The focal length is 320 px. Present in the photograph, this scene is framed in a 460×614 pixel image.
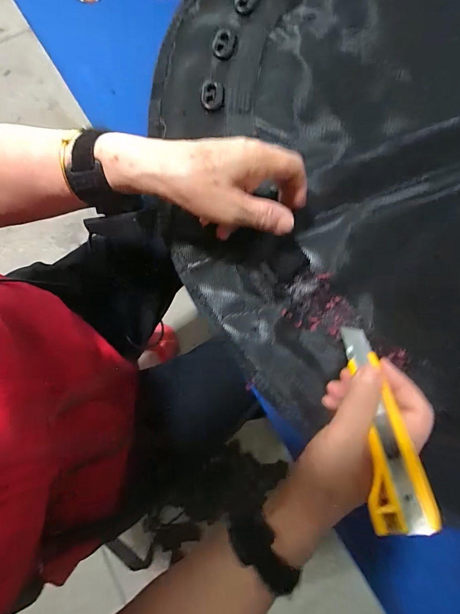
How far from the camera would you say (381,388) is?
255 millimetres

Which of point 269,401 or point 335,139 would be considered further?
point 335,139

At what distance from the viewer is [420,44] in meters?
0.41

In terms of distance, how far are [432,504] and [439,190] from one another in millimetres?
329

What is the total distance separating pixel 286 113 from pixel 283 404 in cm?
34.3

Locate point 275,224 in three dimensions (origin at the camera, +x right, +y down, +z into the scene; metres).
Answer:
(0.041, -0.074, 0.285)

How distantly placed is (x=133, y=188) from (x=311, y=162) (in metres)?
0.21

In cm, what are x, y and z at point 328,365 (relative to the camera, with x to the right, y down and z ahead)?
(10.0, 5.9, 32.3)

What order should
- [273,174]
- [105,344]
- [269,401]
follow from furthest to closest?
[105,344]
[269,401]
[273,174]

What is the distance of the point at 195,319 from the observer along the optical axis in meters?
1.12

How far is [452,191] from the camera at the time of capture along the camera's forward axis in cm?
36.9

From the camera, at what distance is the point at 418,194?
0.37 metres

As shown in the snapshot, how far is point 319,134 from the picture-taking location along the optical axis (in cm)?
38.0

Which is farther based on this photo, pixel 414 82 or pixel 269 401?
pixel 414 82

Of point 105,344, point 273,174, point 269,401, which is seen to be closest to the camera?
point 273,174

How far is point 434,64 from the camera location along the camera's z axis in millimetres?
406

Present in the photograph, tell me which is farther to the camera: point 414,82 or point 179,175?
point 414,82

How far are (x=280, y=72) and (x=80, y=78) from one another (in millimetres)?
336

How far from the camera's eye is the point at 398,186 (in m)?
0.37

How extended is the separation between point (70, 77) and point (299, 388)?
59.6cm

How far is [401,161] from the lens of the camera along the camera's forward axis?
0.38 meters

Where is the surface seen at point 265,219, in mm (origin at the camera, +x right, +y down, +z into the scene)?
(31, -77, 280)

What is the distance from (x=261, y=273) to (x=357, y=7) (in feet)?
1.35
